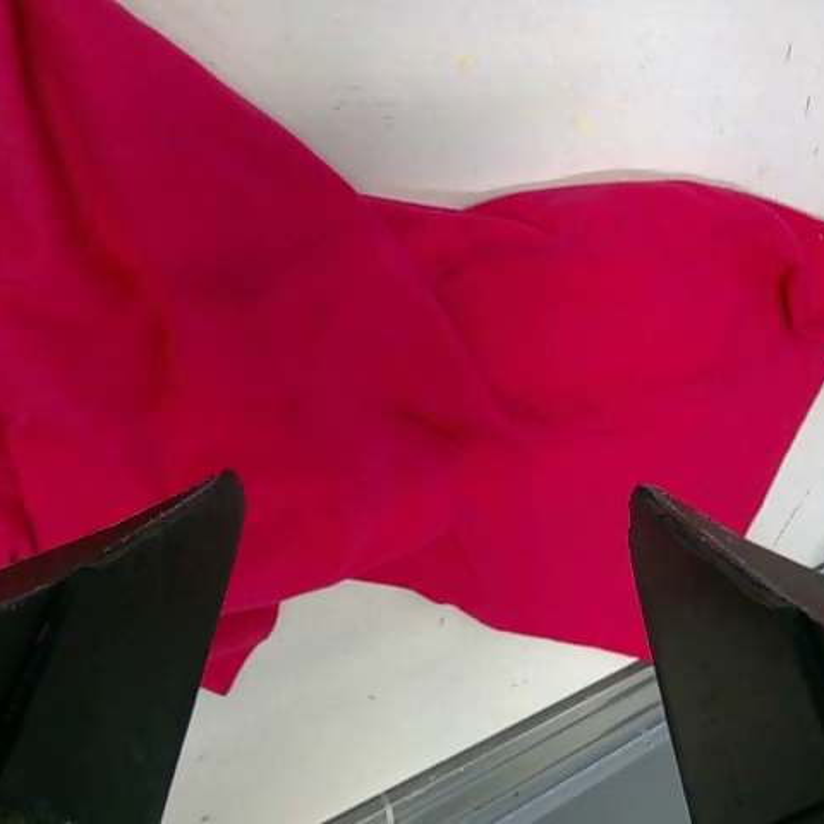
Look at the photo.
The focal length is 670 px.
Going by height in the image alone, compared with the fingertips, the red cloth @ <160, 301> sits higher.
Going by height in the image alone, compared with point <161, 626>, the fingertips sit higher.
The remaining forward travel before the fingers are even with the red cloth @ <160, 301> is 11.6 centimeters.
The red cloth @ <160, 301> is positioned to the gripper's left.
